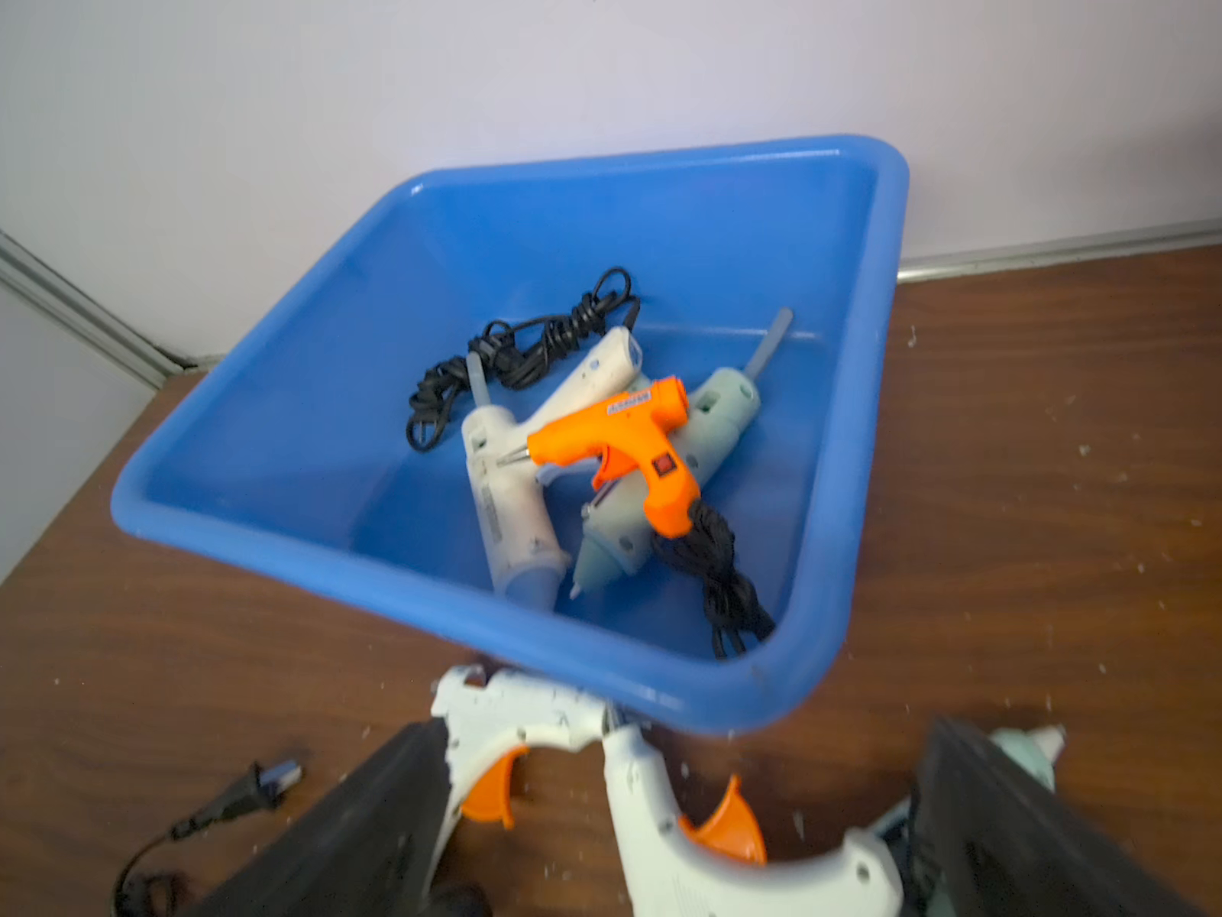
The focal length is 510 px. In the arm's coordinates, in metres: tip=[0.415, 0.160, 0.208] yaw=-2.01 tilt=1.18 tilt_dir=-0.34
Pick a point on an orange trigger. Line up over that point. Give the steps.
Orange trigger: pixel (730, 835)
Spot straight below the gripper: (779, 861)
Offset right in the image: about -0.017 m
Offset up in the image: about 0.006 m
Image right, in the arm's axes = (cos(yaw), sin(yaw)) = (cos(-2.01), sin(-2.01)) = (-0.425, -0.905)
Image up, in the arm's axes = (-sin(yaw), cos(yaw)) = (0.905, -0.425)
Move = offset right * image right + offset up * image up = -0.017 * (-0.425, -0.905) + 0.006 * (0.905, -0.425) = (0.013, 0.013) m
Goal = tip + move = (0.415, 0.160) + (0.013, 0.013) = (0.428, 0.173) m
Length of the move = sqrt(0.013^2 + 0.013^2) = 0.018 m
Lined up before moving (within 0.02 m)? 0.018 < 0.02, so yes
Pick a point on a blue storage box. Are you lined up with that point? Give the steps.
Blue storage box: pixel (277, 479)
Spot straight below the gripper: (779, 861)
Offset right in the image: about -0.308 m
Offset up in the image: about 0.197 m
Image right, in the arm's axes = (cos(yaw), sin(yaw)) = (cos(-2.01), sin(-2.01)) = (-0.425, -0.905)
Image up, in the arm's axes = (-sin(yaw), cos(yaw)) = (0.905, -0.425)
Move = offset right * image right + offset up * image up = -0.308 * (-0.425, -0.905) + 0.197 * (0.905, -0.425) = (0.309, 0.195) m
Goal = tip + move = (0.415, 0.160) + (0.309, 0.195) = (0.724, 0.355) m
Length of the move = sqrt(0.309^2 + 0.195^2) = 0.365 m
Lined up (within 0.02 m)? 0.365 >= 0.02, so no
